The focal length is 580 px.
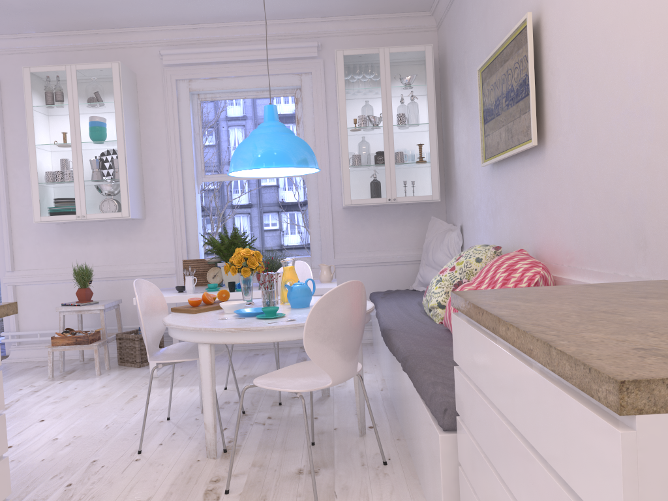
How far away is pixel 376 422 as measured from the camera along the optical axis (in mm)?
3112

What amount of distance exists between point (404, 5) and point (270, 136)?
2.39 meters

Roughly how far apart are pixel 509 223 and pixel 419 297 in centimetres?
124

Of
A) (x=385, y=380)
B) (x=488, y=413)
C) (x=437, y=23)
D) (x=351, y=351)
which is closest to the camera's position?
(x=488, y=413)

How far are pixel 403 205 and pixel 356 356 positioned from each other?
3.08 meters

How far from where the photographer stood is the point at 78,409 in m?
3.64

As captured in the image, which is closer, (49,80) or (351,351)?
(351,351)

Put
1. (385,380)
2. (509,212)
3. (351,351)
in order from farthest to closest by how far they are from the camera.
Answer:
(385,380), (509,212), (351,351)

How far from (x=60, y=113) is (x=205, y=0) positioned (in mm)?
1532

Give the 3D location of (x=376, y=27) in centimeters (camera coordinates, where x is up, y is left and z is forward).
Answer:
(201, -38, 520)

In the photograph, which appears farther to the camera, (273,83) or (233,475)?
(273,83)

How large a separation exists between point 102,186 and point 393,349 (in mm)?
3177

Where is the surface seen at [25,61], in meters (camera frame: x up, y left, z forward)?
(1.70, 2.78, 5.22)

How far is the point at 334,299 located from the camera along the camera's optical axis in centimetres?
223

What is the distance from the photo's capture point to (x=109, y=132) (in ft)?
15.9

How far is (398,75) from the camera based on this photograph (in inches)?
190

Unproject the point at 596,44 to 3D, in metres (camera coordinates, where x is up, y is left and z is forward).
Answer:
(0.79, -1.00, 2.21)

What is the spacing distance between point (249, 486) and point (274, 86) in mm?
3784

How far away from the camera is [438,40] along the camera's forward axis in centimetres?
522

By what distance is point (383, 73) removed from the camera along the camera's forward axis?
484cm

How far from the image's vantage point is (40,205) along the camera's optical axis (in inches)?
192

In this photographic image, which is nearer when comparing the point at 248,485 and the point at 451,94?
the point at 248,485

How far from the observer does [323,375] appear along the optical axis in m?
2.48
